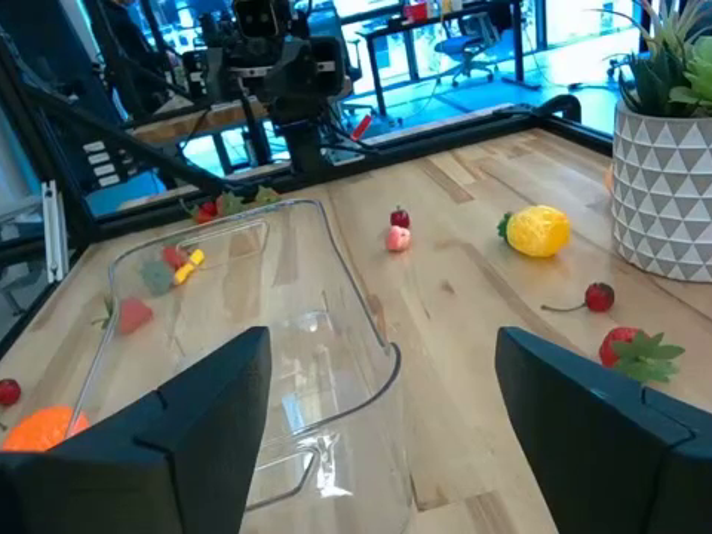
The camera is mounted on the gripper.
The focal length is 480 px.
Comparing how far the point at (36, 447) and the point at (143, 288) are from the camera, the farther is the point at (143, 288).
As for the point at (303, 203) and the point at (226, 407), the farther away is the point at (303, 203).
The camera sees the point at (592, 355) at a depth of 327 millimetres.
Relative to the camera, the point at (662, 419) sits at a depth of 65 millimetres.
Measured from the camera, the point at (263, 359) is 94 millimetres away.
